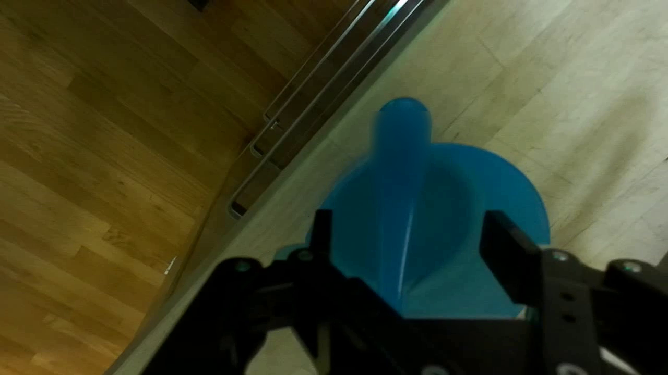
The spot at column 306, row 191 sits 207mm from the camera.
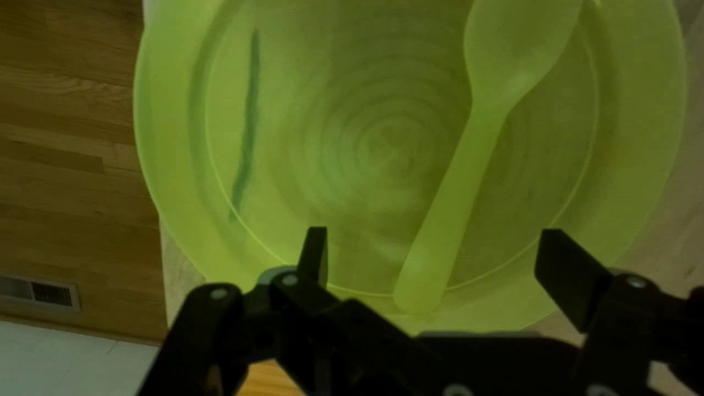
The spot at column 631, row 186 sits 150mm from the camera.
